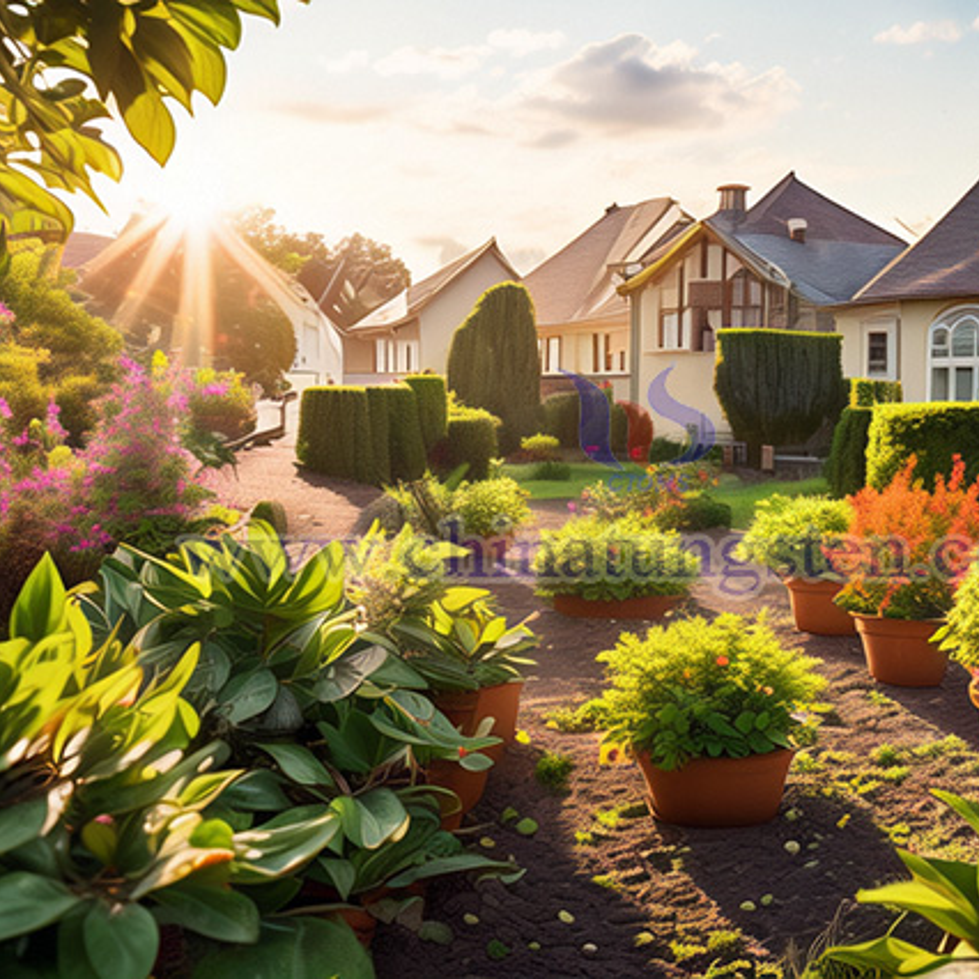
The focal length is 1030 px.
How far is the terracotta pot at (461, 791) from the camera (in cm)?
363.9
